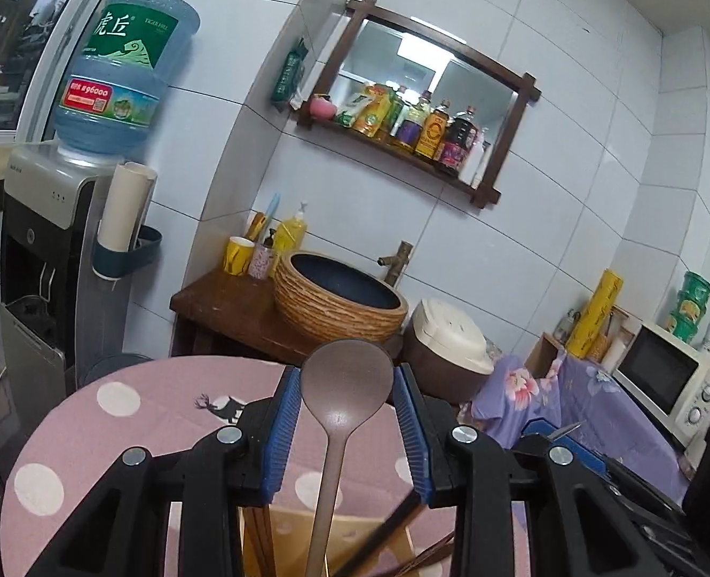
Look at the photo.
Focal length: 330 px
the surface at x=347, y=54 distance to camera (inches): 36
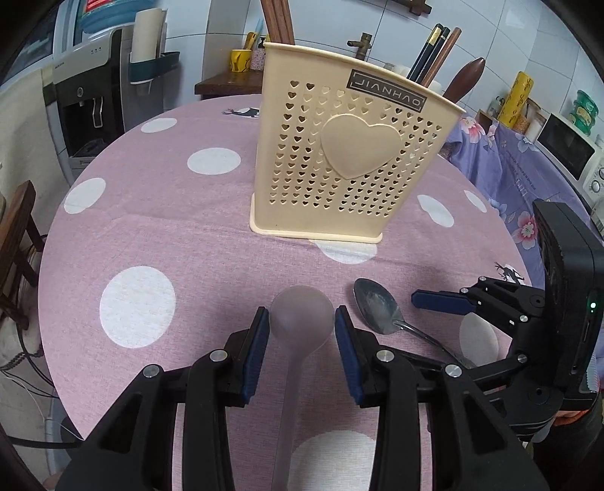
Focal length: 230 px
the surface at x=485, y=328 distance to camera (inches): 7
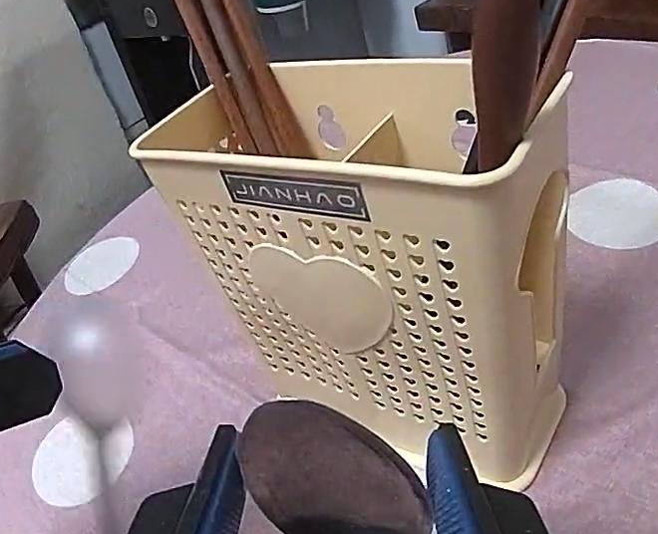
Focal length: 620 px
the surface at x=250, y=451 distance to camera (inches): 4
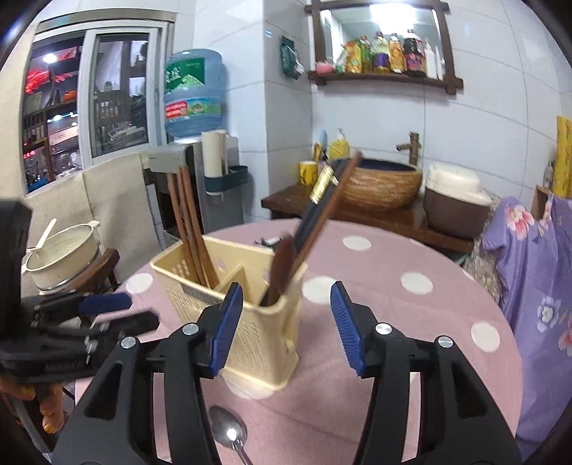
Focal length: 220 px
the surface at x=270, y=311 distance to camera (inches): 6
